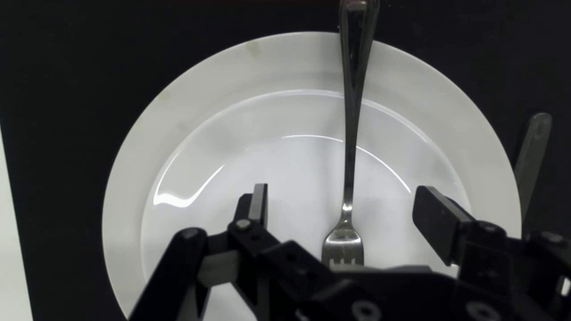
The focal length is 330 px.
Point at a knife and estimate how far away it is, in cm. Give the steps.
Pixel: (533, 155)
Edges: (516, 161), (540, 168)
Size in pixels = √((540 - 516)² + (168 - 161)²) = 25 px
Real size ≈ 1.6 cm
Depth = focal length × real size / size in pixels = 330 × 1.6 / 25 = 21.1 cm
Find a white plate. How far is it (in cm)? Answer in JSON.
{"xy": [213, 84], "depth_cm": 18.1}
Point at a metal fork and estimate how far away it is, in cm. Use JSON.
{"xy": [350, 147], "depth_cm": 18.2}
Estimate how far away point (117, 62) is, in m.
0.20
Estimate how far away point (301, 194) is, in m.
0.20
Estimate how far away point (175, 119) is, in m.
0.19
